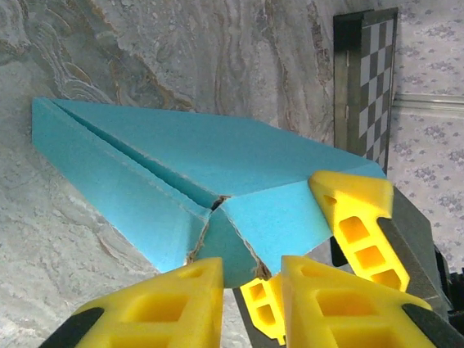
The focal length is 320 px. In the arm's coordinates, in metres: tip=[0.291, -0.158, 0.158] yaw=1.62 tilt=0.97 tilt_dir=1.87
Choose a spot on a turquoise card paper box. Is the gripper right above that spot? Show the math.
Turquoise card paper box: at (193, 186)
Spot straight below the gripper: (169, 238)
Offset right in the picture ≈ 0.007 m
Offset up in the picture ≈ 0.018 m
Picture right, in the arm's axes = (cos(yaw), sin(yaw)) = (cos(1.62), sin(1.62)) = (-0.049, 0.999)
Picture up, in the arm's axes = (-sin(yaw), cos(yaw)) = (-0.999, -0.049)
Move = offset right × picture right + offset up × picture up = 0.007 × (-0.049, 0.999) + 0.018 × (-0.999, -0.049) = (-0.018, 0.006) m
Goal = tip + move = (0.291, -0.158) + (-0.018, 0.006) = (0.273, -0.152) m
Length of the move = √((-0.018)² + 0.006²) = 0.019 m
Lined up (within 0.02 m)? 0.019 < 0.02, so yes
